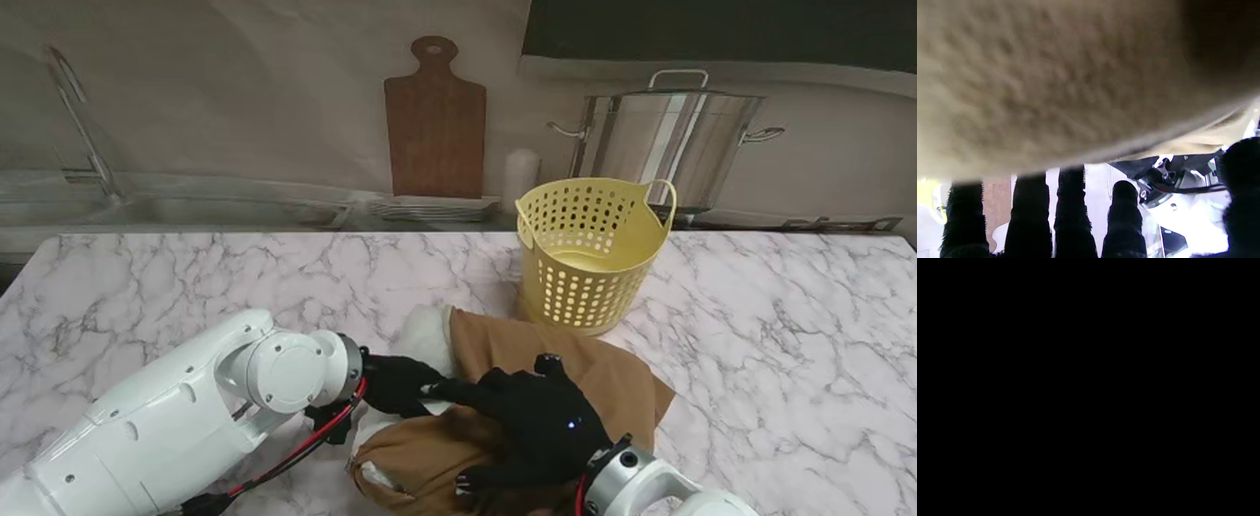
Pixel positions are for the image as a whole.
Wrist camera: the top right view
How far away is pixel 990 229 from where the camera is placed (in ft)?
1.609

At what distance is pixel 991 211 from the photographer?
507mm

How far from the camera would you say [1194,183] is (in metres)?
0.241

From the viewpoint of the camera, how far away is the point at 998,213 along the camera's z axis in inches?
20.26

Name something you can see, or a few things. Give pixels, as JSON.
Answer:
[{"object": "brown cloth", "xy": [1026, 79]}]

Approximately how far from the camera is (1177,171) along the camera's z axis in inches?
9.85

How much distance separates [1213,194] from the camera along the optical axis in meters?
0.227
